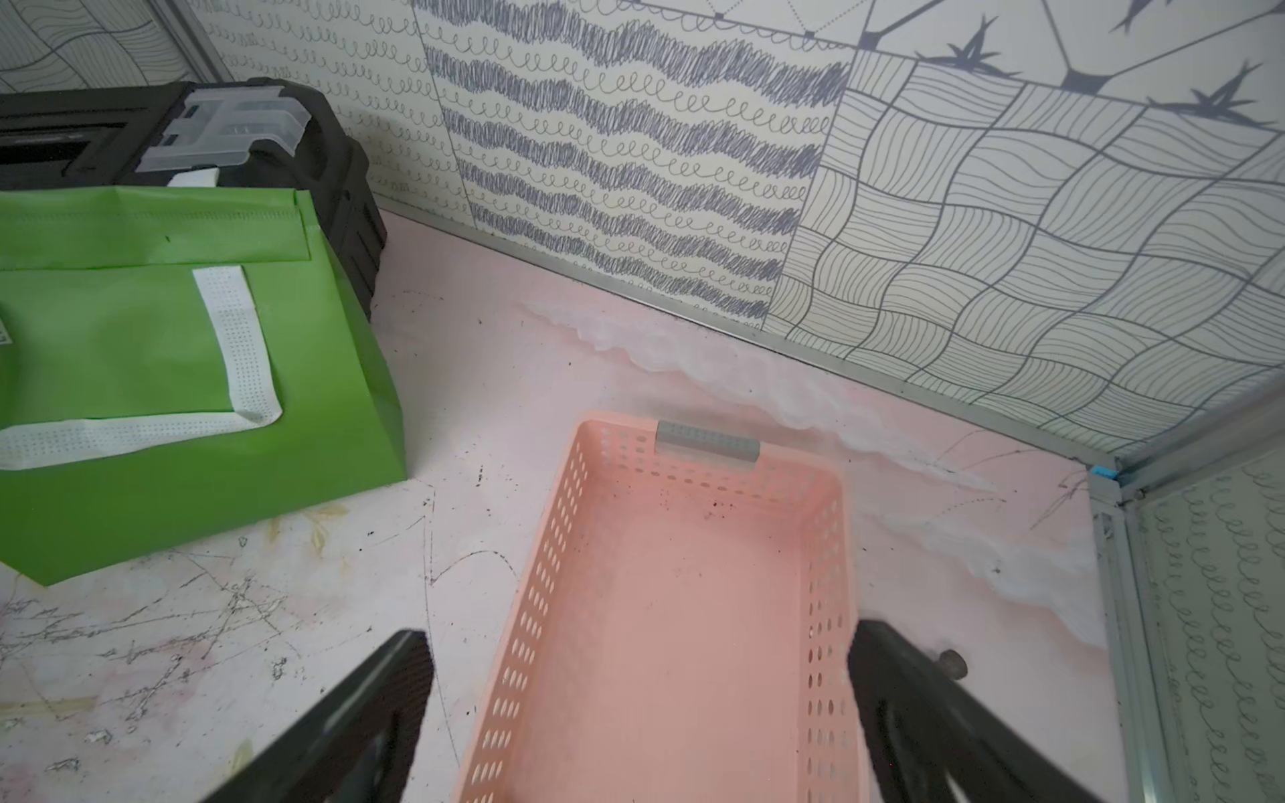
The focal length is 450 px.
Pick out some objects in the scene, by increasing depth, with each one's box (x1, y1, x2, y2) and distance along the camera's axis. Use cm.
- green bag: [0, 187, 406, 584], 27.6 cm
- small dark round object: [936, 649, 968, 681], 33.1 cm
- pink plastic basket: [455, 414, 868, 803], 35.0 cm
- black toolbox: [0, 78, 386, 316], 38.4 cm

